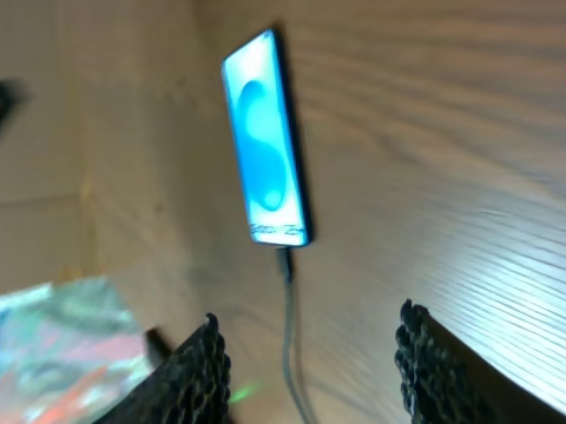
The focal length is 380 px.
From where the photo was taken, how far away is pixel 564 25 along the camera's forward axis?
5.56 inches

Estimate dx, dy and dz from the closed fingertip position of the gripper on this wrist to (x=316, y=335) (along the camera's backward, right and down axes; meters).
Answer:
(-0.209, 0.023, 0.064)

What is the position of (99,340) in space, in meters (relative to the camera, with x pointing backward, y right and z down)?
(-1.020, -0.479, 0.339)

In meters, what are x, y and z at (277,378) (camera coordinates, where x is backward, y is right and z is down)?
(-0.364, -0.004, 0.159)

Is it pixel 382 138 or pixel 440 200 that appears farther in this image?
pixel 382 138

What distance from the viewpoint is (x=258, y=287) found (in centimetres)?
35.9

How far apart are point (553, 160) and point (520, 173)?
0.046ft

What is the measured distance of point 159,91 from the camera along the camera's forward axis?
446 mm

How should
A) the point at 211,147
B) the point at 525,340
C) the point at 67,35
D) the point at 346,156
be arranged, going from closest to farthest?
the point at 525,340
the point at 346,156
the point at 211,147
the point at 67,35

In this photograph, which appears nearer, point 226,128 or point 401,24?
point 401,24

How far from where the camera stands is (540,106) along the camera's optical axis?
6.02 inches

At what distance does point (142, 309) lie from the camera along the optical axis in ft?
2.276

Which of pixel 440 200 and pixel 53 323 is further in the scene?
pixel 53 323

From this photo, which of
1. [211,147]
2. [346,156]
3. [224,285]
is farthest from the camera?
[224,285]

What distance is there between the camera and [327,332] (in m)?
0.292

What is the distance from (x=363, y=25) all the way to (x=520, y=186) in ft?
0.398

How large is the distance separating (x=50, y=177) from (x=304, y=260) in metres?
0.733

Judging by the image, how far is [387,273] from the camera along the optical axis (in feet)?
0.769

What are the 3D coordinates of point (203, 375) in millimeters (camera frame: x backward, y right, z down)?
(-84, -17, 36)

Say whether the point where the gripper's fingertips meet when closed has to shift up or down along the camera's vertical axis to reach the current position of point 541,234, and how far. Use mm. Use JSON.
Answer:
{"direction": "up", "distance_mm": 24}

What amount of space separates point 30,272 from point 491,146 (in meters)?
0.956

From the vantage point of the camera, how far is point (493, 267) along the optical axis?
7.15 inches

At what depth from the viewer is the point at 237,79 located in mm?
305

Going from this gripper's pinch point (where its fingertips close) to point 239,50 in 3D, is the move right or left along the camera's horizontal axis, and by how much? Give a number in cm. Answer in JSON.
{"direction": "left", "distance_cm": 3.7}

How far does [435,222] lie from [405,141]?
0.047 meters

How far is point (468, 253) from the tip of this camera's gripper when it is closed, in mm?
133

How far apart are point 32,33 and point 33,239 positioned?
0.414 metres
